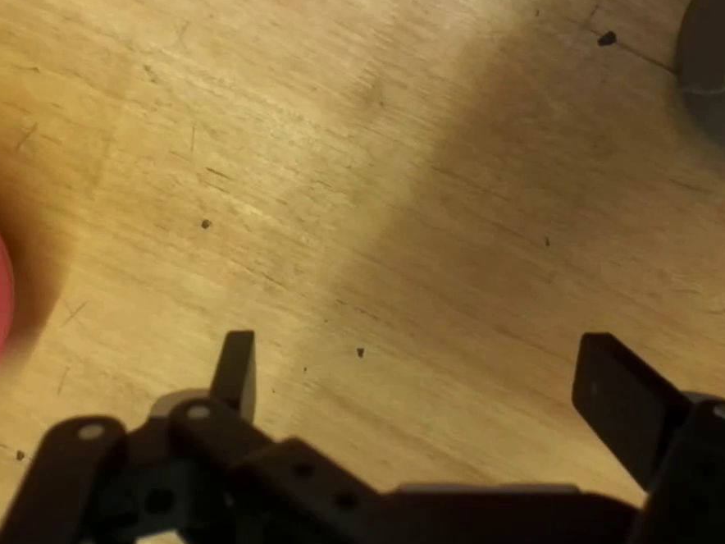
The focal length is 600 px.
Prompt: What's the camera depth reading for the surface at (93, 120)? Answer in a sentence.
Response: The camera is 25.8 cm from the surface at (93, 120).

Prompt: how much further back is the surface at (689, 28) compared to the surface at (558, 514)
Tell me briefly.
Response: 13.5 cm, approximately.

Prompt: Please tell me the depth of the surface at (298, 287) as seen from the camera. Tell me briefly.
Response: Looks like 27.4 cm.

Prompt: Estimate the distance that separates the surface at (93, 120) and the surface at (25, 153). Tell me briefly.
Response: Around 3.8 cm.

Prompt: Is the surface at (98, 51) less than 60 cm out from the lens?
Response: yes

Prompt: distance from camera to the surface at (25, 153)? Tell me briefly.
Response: About 26.3 cm.

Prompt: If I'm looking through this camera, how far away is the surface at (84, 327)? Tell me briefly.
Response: Roughly 28.6 cm from the viewpoint.

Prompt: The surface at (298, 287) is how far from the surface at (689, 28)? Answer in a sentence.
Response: I get 18.1 cm.

